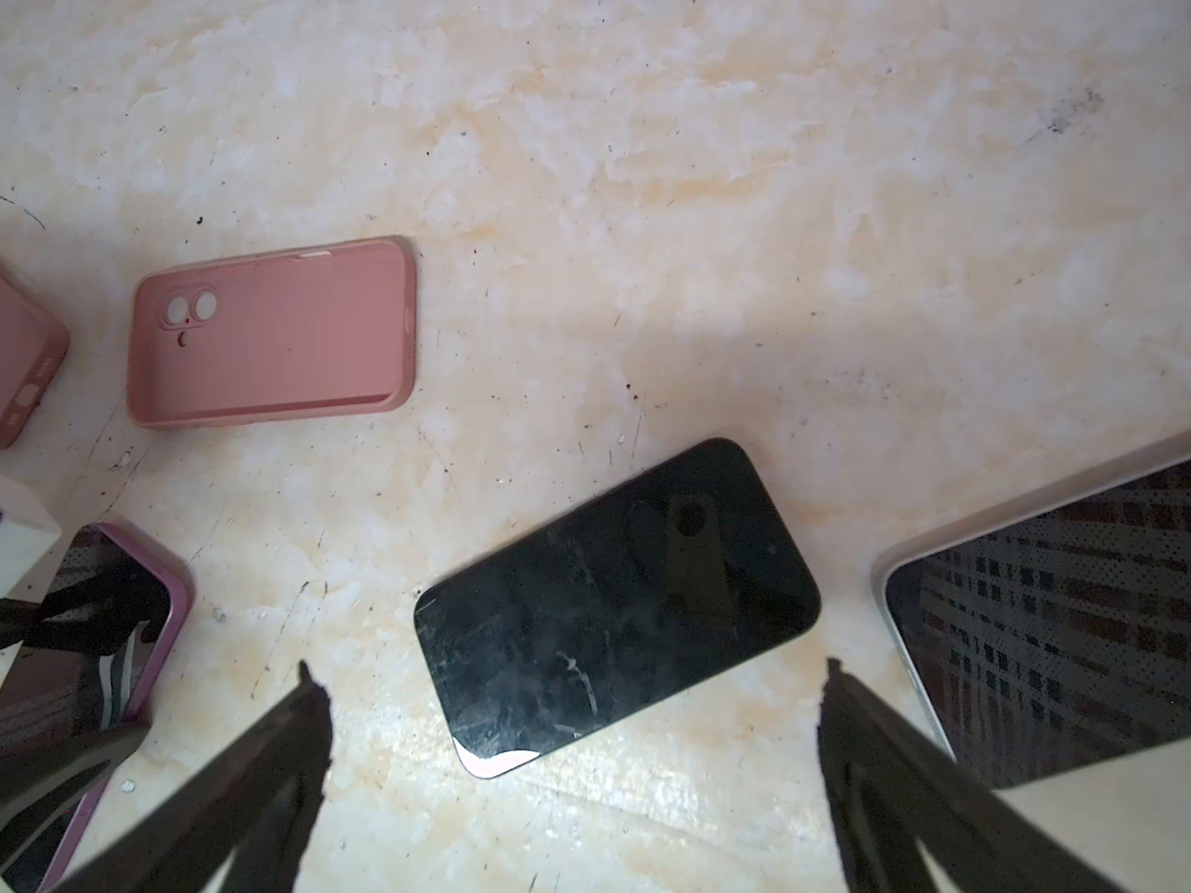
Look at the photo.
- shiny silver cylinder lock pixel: not in the image
